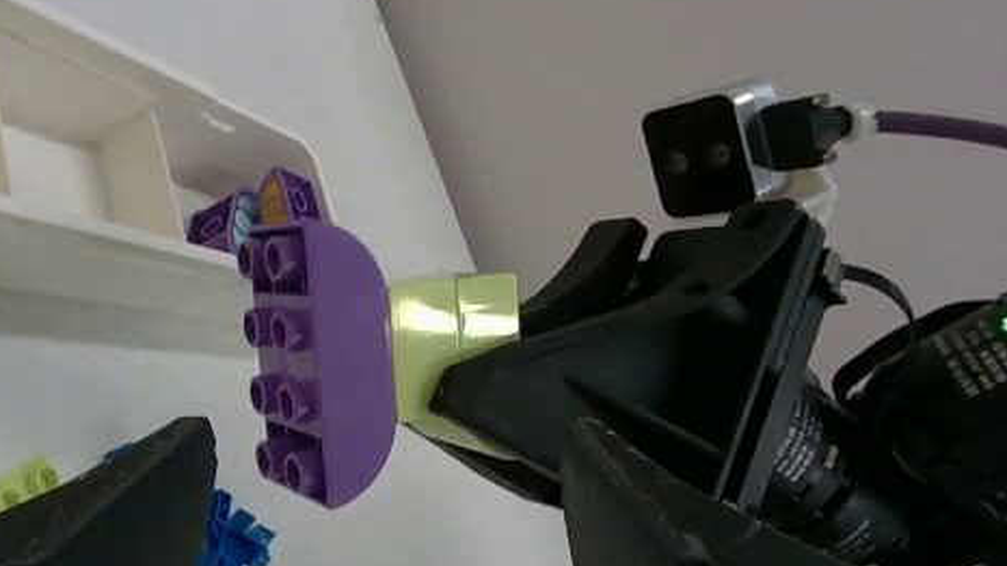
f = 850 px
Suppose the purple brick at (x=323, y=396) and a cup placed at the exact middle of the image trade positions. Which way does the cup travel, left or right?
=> left
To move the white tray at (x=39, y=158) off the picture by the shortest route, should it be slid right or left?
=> left
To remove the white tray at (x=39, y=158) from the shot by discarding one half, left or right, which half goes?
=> left
